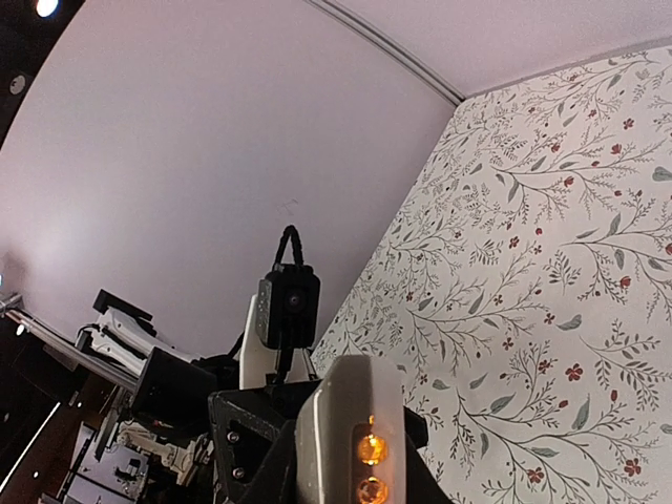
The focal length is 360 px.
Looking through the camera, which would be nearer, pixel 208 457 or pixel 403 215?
pixel 403 215

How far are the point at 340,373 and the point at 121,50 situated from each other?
34.57 inches

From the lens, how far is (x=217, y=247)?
0.76 metres

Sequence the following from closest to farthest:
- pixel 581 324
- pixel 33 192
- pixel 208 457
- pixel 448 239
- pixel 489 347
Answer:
pixel 581 324
pixel 489 347
pixel 448 239
pixel 33 192
pixel 208 457

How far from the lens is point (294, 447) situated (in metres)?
0.07

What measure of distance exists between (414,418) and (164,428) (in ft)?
0.64

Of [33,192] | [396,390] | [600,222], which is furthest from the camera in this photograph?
[33,192]

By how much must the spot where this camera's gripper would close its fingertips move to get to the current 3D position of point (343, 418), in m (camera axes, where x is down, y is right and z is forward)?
(-0.023, 0.000, -0.034)

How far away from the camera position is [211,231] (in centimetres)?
75.4

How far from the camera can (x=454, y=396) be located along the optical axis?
0.38 metres

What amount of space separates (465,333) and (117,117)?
2.598 feet

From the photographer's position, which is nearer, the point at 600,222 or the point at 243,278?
the point at 600,222

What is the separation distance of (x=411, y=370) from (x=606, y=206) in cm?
32.5

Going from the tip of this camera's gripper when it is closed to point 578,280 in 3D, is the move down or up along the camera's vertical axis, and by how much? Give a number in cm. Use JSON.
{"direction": "up", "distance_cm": 2.3}

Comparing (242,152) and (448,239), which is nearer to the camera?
(448,239)

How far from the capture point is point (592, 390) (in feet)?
0.76

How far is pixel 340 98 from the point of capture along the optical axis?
0.77 m

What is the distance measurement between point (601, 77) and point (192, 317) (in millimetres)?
909

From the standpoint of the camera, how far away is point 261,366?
0.746ft

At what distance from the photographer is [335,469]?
0.05 m

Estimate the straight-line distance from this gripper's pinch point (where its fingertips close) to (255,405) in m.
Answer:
0.10

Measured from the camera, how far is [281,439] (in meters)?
0.08

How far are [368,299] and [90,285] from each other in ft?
2.08

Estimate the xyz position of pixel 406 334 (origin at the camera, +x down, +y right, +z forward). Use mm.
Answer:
(126, 104, 525)

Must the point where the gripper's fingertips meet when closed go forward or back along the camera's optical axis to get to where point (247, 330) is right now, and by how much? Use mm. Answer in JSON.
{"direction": "forward", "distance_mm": 136}

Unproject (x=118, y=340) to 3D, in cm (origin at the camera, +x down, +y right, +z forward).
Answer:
(11.0, -26.8, 37.3)

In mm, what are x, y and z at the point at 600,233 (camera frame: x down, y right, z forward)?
(-17, 267, 298)
